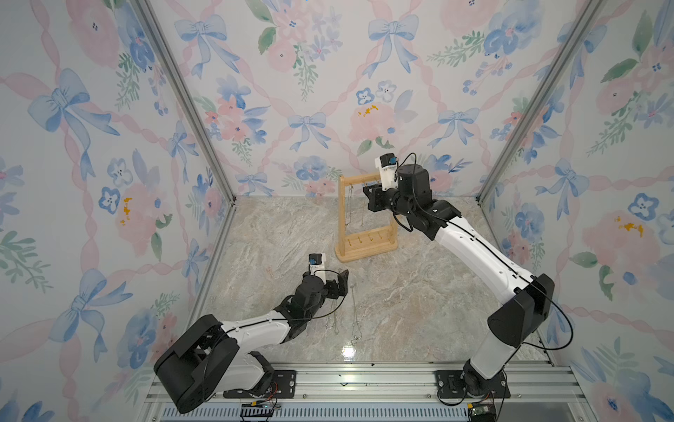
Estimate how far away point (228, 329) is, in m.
0.478
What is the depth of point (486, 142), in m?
1.048
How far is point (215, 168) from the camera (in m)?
1.099
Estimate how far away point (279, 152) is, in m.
1.079
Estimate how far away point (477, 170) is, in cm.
116.3
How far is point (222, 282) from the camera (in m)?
0.963
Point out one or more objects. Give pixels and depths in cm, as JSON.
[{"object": "silver necklace with bar pendant", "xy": [351, 230], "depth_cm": 111.4}]
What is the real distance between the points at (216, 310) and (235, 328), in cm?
47.9
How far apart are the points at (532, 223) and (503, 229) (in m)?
0.156
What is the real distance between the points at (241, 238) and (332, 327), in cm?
53.0
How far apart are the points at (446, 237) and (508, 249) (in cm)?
72.4
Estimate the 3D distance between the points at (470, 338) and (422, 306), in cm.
17.1
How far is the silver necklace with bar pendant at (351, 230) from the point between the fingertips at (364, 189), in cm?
35.7
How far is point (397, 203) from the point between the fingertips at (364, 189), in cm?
16.0
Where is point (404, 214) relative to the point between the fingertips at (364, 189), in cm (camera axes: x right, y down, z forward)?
8.6, 7.9, -14.0
